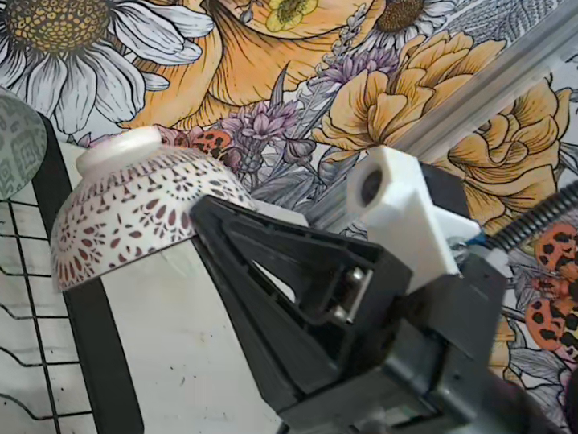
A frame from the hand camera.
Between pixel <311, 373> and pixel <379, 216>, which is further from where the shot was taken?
Pixel <379, 216>
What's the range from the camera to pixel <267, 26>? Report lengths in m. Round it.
0.61 m
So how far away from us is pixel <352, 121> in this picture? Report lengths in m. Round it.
0.82 m
